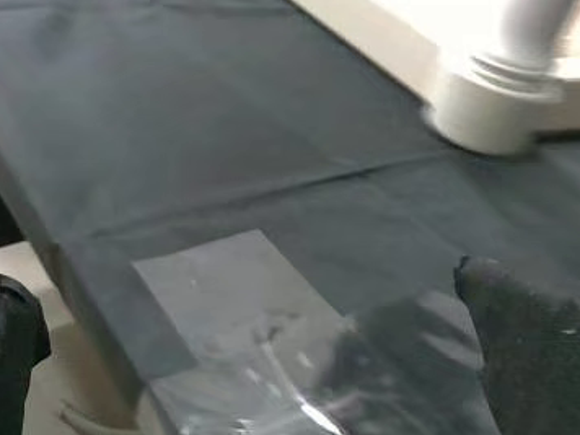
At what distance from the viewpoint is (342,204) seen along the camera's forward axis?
0.27 meters

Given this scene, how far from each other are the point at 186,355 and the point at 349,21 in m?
0.29

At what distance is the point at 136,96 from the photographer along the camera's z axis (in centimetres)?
29.8

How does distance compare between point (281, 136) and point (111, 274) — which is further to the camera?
point (281, 136)

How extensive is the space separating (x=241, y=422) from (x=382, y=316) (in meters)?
0.07

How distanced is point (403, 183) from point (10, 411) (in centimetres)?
22.9

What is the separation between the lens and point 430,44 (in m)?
0.36

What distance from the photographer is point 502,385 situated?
96mm

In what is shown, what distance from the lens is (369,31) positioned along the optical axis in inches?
15.87

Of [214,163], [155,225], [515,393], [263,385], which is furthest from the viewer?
[214,163]

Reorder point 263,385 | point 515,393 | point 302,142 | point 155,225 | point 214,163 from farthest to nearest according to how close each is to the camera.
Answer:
point 302,142, point 214,163, point 155,225, point 263,385, point 515,393

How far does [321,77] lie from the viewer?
365mm

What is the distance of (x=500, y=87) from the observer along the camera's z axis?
1.041 ft

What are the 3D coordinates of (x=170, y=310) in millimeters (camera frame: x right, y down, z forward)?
(-37, 28, 198)

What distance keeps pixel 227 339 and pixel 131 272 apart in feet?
0.13

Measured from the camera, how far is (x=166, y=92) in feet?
1.01

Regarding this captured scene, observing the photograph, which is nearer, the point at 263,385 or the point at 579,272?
the point at 263,385

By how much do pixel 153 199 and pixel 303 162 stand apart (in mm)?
75

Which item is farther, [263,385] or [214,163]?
[214,163]

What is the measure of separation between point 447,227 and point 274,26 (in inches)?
7.79

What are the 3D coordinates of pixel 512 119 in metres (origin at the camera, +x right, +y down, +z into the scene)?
(0.103, -0.046, 0.323)

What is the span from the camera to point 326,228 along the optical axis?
9.89 inches

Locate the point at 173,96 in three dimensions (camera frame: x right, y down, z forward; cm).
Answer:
(-5.5, -5.7, 30.6)
